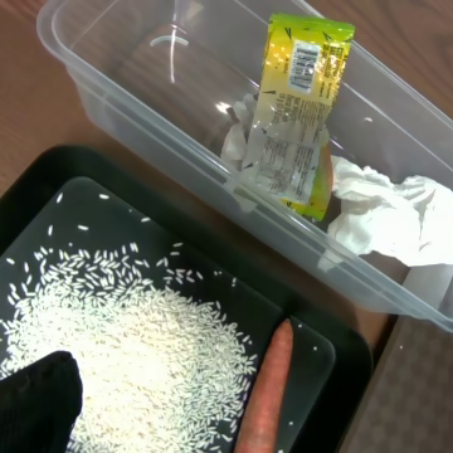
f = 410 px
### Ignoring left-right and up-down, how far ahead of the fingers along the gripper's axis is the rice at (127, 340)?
~149 millimetres.

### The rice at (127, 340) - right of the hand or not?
No.

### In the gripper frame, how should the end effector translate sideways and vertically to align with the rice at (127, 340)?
98 millimetres to the left and 123 millimetres down.

